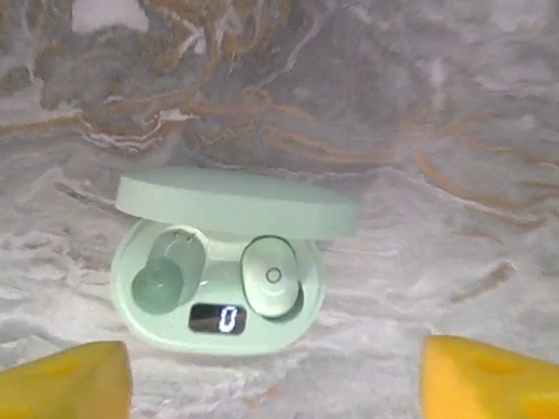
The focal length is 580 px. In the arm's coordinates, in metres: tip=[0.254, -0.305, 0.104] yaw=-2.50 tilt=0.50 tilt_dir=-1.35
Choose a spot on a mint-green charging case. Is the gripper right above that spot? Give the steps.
Mint-green charging case: pixel (220, 300)
Where the gripper would land: (218, 283)
Error right in the image ≈ 0.000 m
Error up in the image ≈ -0.005 m
Image right, in the arm's axes = (cos(yaw), sin(yaw)) = (cos(-2.50), sin(-2.50)) = (-0.801, -0.598)
Image up, in the arm's axes = (-sin(yaw), cos(yaw)) = (0.598, -0.801)
Move = error right × image right + error up × image up = 0.000 × (-0.801, -0.598) + (-0.005) × (0.598, -0.801) = (-0.003, 0.004) m
New position = tip + move = (0.254, -0.305) + (-0.003, 0.004) = (0.251, -0.301) m
Length of the move = √((-0.003)² + 0.004²) = 0.005 m
Lined up (within 0.02 m)? 0.005 < 0.02, so yes
